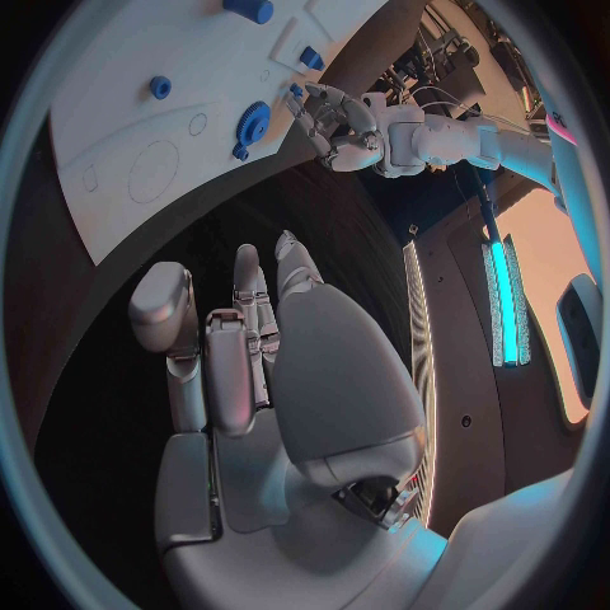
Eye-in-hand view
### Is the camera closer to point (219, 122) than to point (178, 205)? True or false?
true

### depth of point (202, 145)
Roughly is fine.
16cm

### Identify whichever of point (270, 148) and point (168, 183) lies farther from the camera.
point (270, 148)

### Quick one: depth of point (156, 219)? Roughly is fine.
17cm

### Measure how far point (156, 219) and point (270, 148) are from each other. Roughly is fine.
26cm

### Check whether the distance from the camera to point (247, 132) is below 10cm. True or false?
false

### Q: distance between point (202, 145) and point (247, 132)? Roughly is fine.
7cm

